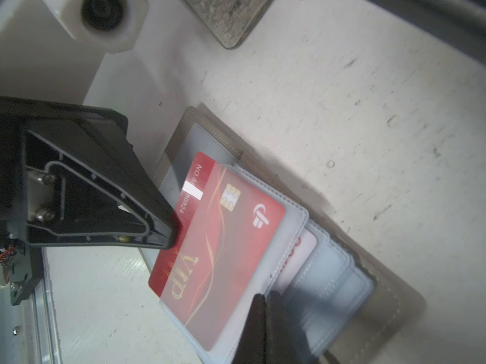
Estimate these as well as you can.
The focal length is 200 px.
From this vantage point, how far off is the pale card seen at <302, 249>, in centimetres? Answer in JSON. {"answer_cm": 8.6}
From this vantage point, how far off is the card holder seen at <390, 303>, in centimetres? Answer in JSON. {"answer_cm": 7.2}
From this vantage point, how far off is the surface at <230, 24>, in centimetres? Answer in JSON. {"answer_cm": 12.0}
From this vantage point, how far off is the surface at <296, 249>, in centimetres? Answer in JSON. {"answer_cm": 8.7}
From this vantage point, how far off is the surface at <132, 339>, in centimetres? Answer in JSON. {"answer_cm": 15.0}
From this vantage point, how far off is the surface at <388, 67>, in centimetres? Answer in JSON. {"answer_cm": 8.5}
